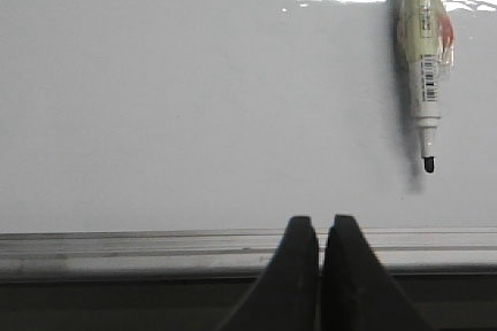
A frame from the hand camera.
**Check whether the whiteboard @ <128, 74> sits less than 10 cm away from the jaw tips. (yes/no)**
no

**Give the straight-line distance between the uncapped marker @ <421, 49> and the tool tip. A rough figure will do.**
19 cm

